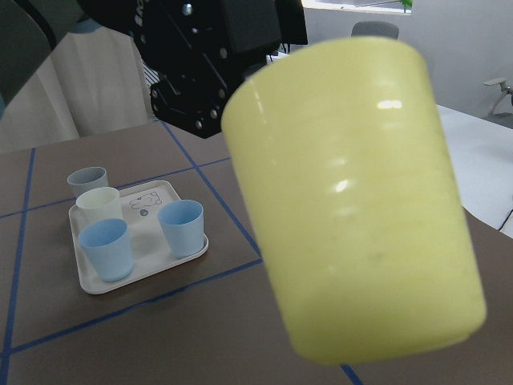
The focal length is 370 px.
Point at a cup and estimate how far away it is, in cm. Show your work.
Pixel: (361, 201)
Endpoints: (309, 46), (395, 356)
Span in pixels = √((395 − 309)² + (356 − 46)²) = 322 px
True span ≈ 10.9 cm
Depth = focal length × true span ÷ span in pixels = 370 × 10.9 ÷ 322 = 12.5 cm
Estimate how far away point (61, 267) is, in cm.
65.6
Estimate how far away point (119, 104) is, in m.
1.74
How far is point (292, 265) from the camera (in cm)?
13.6
